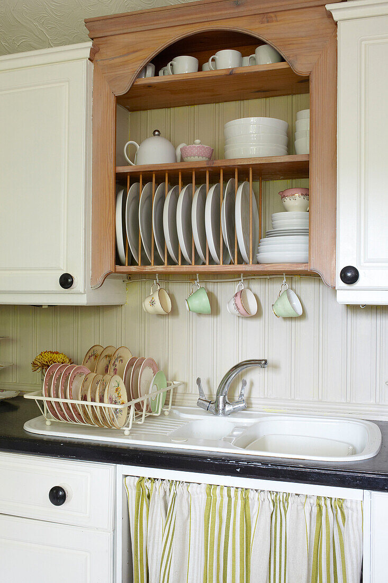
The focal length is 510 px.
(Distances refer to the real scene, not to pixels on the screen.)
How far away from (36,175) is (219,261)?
0.70 m

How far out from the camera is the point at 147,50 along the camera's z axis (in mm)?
1687

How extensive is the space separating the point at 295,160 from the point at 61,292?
0.87m

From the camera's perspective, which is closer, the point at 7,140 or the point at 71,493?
the point at 71,493

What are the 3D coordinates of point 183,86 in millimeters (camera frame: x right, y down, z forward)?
(-36, -697, 1747)

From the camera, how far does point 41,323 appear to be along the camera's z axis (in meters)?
2.15

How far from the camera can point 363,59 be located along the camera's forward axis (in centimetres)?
145

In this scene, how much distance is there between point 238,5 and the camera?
62.2 inches

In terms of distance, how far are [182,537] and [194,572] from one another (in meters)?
0.09

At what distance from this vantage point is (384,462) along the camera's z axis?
1.29 m

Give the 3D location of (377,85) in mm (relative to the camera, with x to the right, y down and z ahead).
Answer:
(514, -579, 1438)

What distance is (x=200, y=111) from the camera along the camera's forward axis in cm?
194

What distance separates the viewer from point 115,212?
175cm

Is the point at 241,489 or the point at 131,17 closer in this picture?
the point at 241,489

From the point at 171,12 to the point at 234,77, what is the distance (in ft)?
0.93

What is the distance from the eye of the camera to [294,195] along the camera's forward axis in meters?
1.61

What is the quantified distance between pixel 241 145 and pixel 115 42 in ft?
1.84

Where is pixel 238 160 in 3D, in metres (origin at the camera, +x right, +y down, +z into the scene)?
(0.14, -0.41, 1.61)

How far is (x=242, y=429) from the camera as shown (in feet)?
5.34

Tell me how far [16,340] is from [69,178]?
82 cm
